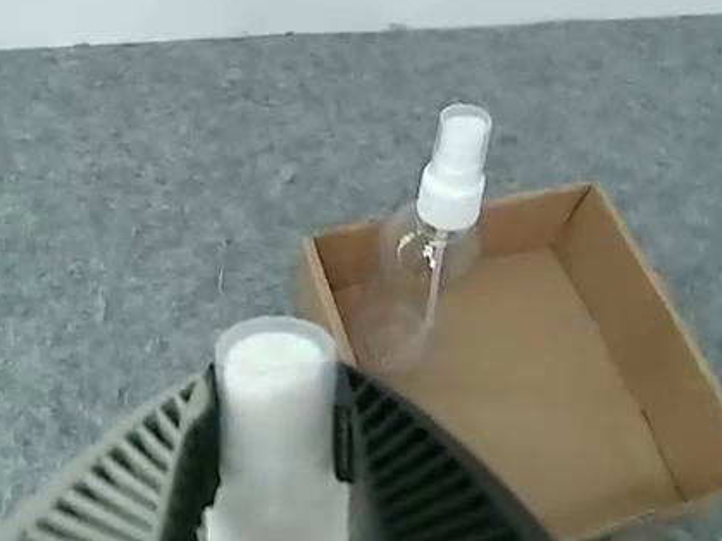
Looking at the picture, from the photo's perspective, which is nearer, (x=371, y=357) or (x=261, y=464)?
(x=261, y=464)

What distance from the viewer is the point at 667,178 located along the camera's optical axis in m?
0.47

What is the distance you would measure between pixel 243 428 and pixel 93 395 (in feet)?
0.85

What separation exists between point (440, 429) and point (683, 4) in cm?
52.2

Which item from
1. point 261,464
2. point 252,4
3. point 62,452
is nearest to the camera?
point 261,464

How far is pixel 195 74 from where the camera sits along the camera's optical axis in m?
0.46

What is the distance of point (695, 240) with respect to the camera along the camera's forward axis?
447 millimetres

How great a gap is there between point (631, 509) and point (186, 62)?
33.4 centimetres

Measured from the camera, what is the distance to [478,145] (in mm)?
271

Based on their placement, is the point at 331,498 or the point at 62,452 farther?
the point at 62,452

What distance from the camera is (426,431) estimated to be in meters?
0.11

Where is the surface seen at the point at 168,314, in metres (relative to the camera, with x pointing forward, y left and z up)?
(0.387, 0.097, -0.022)

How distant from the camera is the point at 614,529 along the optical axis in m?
0.34

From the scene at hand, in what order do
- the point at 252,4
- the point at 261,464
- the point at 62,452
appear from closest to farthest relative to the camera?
the point at 261,464, the point at 62,452, the point at 252,4

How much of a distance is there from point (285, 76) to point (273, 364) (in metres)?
0.36

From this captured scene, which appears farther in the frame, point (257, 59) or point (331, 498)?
point (257, 59)

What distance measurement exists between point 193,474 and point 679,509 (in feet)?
0.99

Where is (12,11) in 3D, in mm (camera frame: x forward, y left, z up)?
(450, 204, 152)

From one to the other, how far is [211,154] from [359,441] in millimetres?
345

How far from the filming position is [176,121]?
0.44m

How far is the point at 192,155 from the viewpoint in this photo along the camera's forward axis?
17.03 inches

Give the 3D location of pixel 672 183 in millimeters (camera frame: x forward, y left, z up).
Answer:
(465, -178, 50)

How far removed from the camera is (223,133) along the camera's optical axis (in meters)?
0.44
